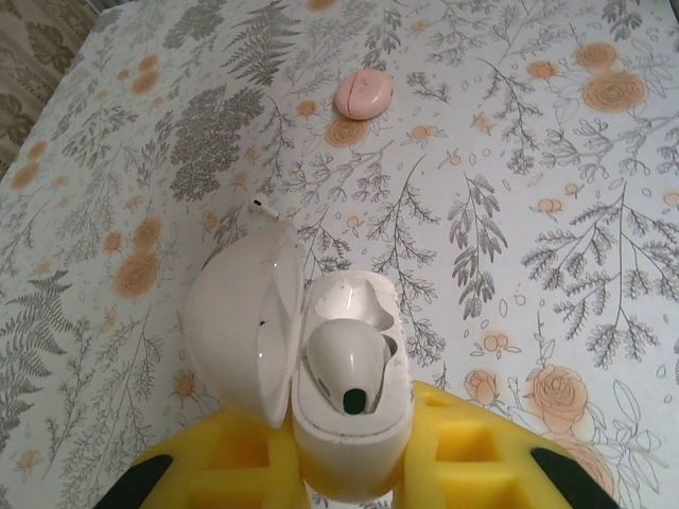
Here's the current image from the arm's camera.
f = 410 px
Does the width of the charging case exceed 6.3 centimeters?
nope
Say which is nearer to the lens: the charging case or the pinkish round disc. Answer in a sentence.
In the depth comparison of the charging case and the pinkish round disc, the closer one is the charging case.
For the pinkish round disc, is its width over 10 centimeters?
nope
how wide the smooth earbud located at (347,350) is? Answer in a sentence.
The real width of the smooth earbud located at (347,350) is roughly 1.3 centimeters.
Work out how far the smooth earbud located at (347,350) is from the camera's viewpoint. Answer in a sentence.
The camera sees the smooth earbud located at (347,350) at a depth of 6.6 centimeters.
